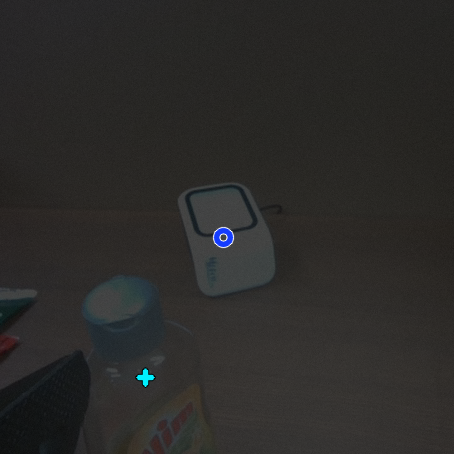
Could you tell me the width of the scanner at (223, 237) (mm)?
~89 mm

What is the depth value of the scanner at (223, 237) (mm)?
~449 mm

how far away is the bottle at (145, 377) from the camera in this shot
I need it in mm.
~178 mm

